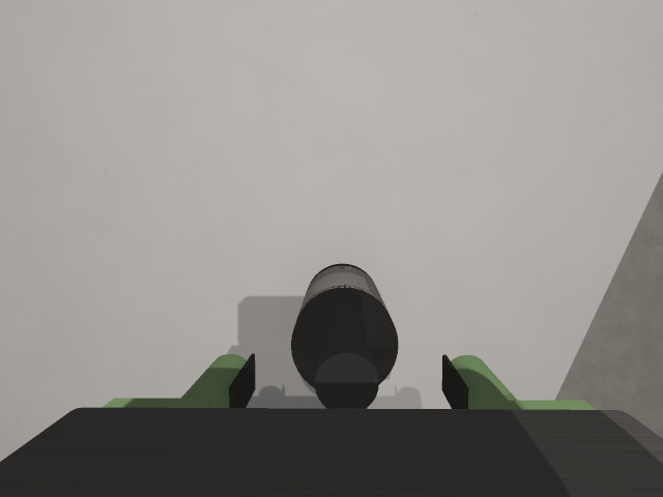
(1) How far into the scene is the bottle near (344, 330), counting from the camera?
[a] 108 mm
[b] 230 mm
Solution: b
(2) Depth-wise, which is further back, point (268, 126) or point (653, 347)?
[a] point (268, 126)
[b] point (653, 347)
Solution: b
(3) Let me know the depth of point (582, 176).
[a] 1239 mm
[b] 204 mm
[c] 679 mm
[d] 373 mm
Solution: d
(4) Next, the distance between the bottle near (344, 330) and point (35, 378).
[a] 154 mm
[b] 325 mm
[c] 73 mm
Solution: b
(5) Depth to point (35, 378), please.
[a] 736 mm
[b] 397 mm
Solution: b
